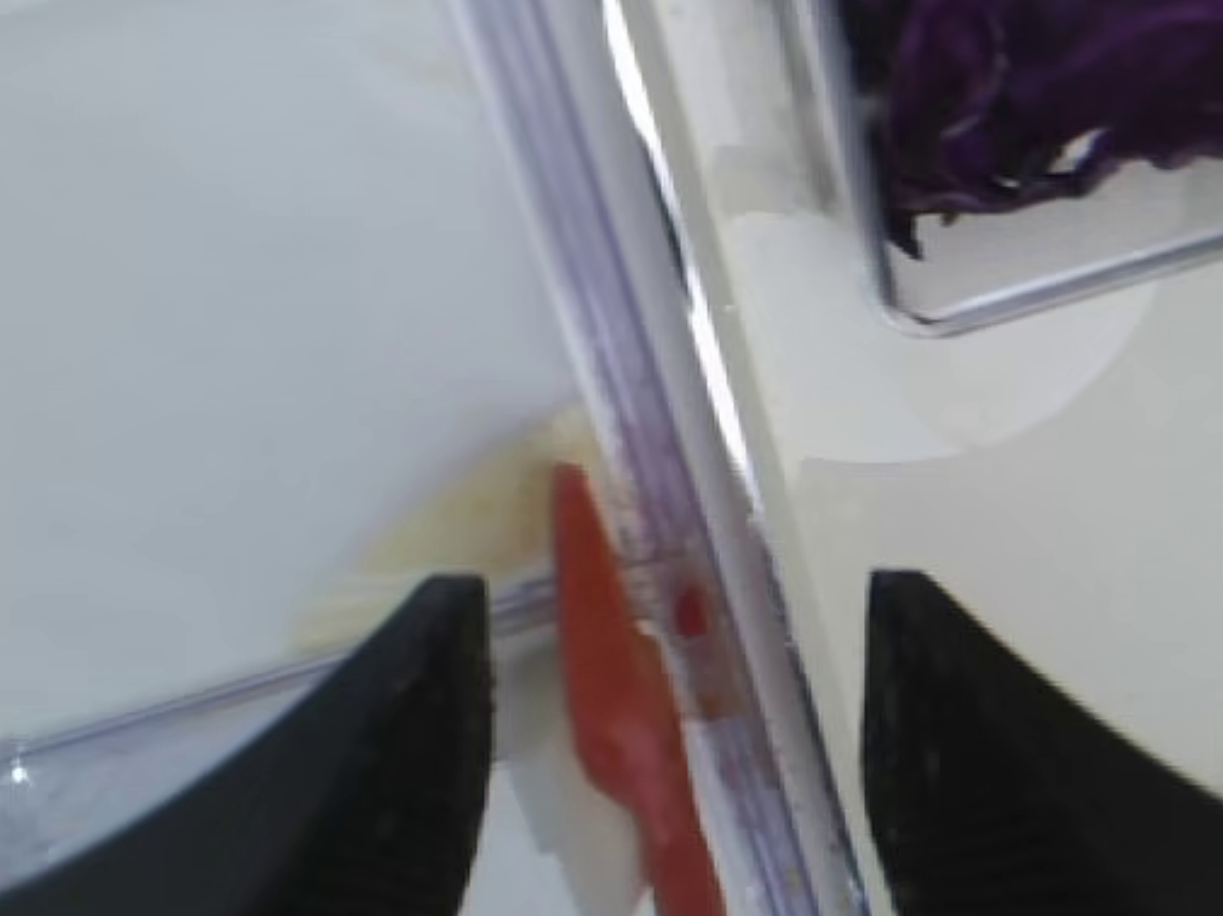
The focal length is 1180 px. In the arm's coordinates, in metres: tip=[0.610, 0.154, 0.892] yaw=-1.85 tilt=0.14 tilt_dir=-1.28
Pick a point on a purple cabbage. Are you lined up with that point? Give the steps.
Purple cabbage: at (1074, 18)
Spot straight below the gripper: (604, 364)
Gap right in the image ≈ 0.071 m
Gap up in the image ≈ 0.062 m
Image right, in the arm's axes = (cos(yaw), sin(yaw)) = (cos(-1.85), sin(-1.85)) = (-0.276, -0.961)
Image up, in the arm's axes = (-sin(yaw), cos(yaw)) = (0.961, -0.276)
Move = gap right × image right + gap up × image up = 0.071 × (-0.276, -0.961) + 0.062 × (0.961, -0.276) = (0.040, -0.085) m
Goal = tip + move = (0.610, 0.154) + (0.040, -0.085) = (0.650, 0.069) m
Length of the move = √(0.040² + (-0.085)²) = 0.094 m
Lined up (within 0.02 m)? 0.094 ≥ 0.02, so no
